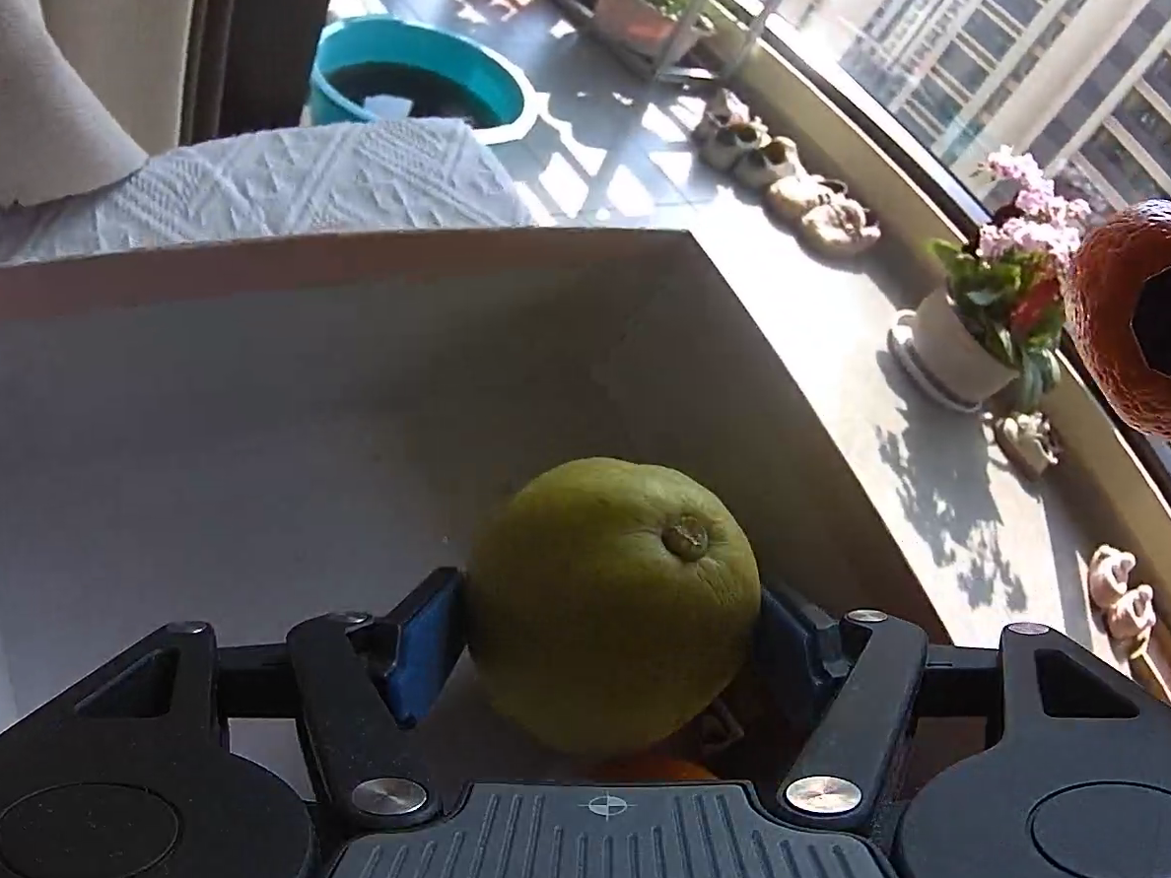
If you were aiming the camera, would you swing it right or left to put the flower pot located at <988, 326> dead centre?
Answer:
Right.
If you guide a person sharing the camera's view toward the flower pot located at <988, 326> by clock directions, with 12 straight ahead, is it closer to 3 o'clock or 9 o'clock?
Answer:
3 o'clock.
